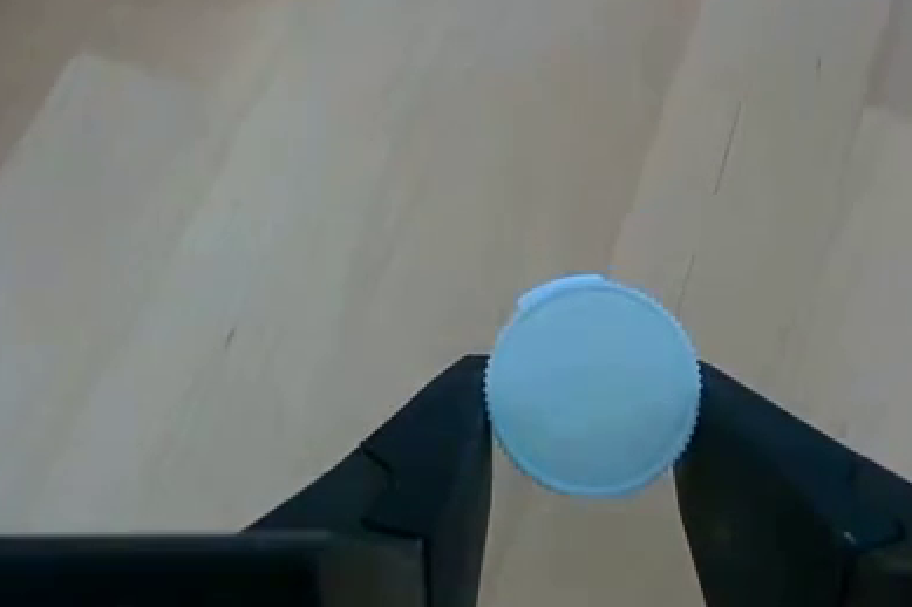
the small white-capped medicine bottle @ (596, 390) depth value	90 millimetres
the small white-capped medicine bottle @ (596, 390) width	25 millimetres
